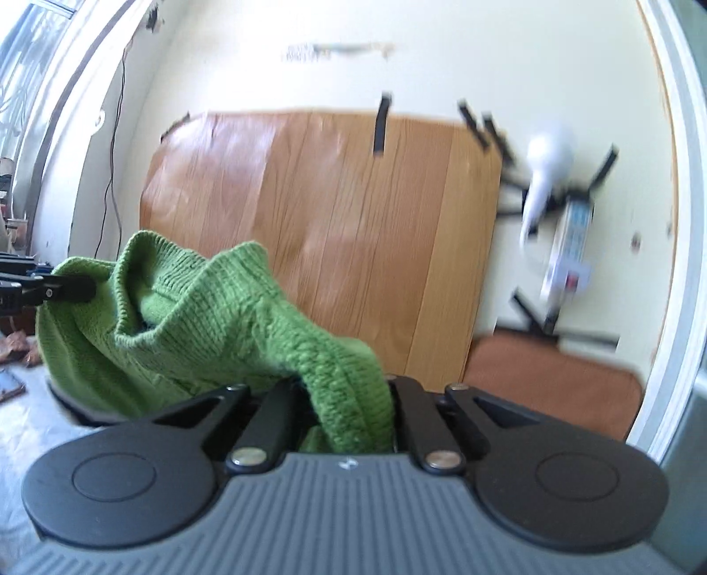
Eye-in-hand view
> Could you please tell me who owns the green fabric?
I can't tell from the photo who owns it.
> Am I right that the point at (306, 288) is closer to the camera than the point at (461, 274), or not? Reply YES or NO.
NO
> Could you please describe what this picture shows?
A gripper holds a piece of green knitted fabric in front of a pale wall with a wood-look panel and a white bulb-shaped item fixed near some black tape.
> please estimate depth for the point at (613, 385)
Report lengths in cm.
35
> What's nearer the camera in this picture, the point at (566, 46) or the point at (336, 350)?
point at (336, 350)
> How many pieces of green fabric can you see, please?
Just one.
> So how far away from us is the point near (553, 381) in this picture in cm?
37
